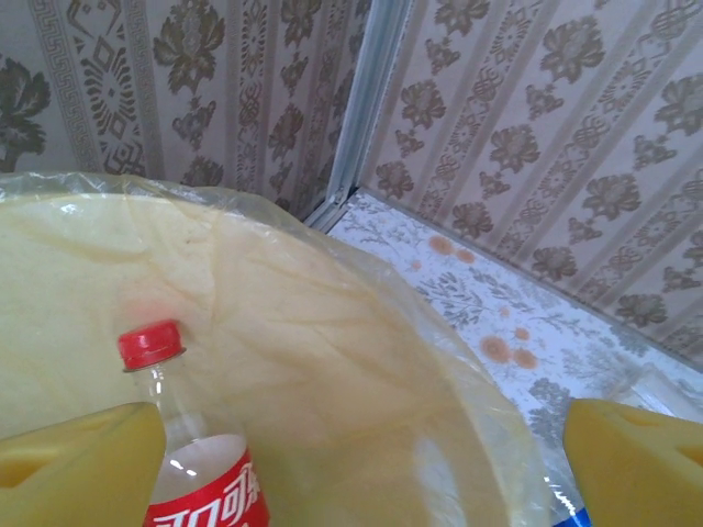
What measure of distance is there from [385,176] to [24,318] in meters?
0.58

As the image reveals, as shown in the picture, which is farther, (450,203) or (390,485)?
(450,203)

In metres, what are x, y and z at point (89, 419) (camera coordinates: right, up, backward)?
(-0.051, -0.030, -0.082)

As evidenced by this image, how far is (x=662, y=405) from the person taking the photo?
1.660ft

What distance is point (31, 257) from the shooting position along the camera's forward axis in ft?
0.58

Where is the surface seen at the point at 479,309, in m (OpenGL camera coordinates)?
(0.171, -0.062, -0.590)

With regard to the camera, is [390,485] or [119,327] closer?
[390,485]

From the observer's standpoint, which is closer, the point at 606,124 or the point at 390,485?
the point at 390,485

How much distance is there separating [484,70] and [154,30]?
0.41 metres

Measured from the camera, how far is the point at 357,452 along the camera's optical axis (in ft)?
0.68

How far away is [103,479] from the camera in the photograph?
0.07 m

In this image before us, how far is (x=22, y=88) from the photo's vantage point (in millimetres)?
216

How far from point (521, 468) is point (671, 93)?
506mm

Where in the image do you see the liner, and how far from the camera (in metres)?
(361, 318), 0.182 metres

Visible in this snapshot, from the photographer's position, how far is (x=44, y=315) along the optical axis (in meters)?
0.19

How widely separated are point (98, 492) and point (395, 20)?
0.59 m

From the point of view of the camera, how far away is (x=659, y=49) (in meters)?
0.45

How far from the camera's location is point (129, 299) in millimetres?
207
